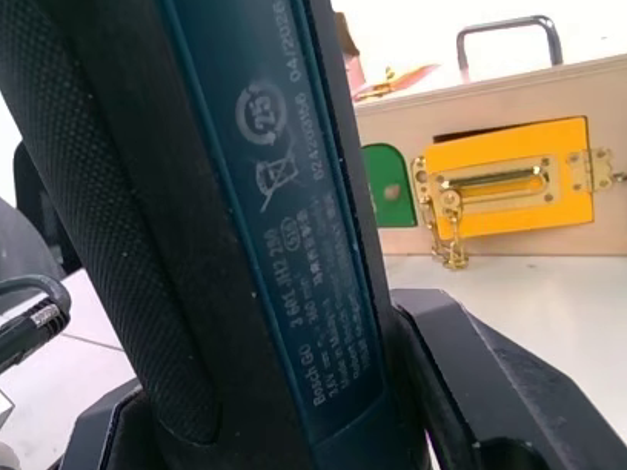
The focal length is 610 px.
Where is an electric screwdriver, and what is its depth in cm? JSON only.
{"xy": [175, 91], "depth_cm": 5.4}
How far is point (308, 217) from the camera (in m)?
0.06
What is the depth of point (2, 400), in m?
0.14
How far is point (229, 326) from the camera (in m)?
0.06
